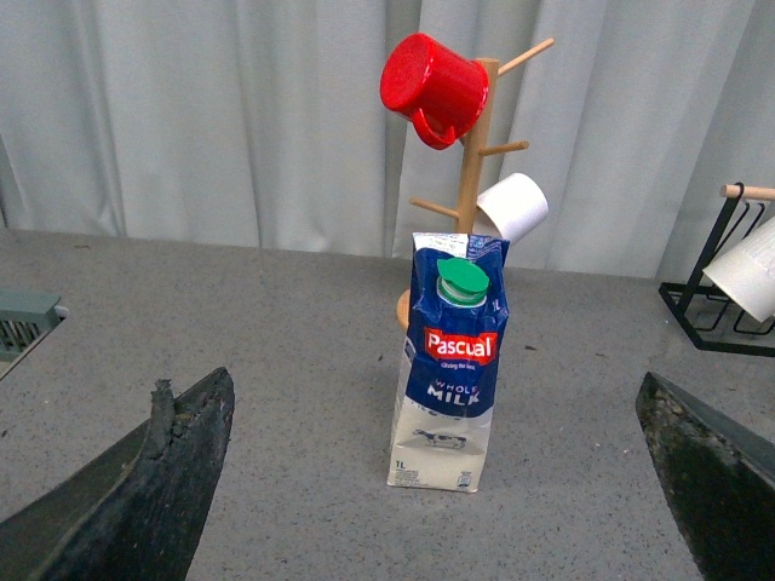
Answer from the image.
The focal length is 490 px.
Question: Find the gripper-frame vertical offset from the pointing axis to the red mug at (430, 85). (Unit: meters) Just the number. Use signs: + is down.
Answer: -0.021

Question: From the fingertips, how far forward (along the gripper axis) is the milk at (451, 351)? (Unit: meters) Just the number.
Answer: 0.162

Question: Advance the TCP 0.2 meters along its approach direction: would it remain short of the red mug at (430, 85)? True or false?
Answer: true

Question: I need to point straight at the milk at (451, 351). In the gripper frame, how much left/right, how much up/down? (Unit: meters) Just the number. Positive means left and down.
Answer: (-0.029, 0.110)

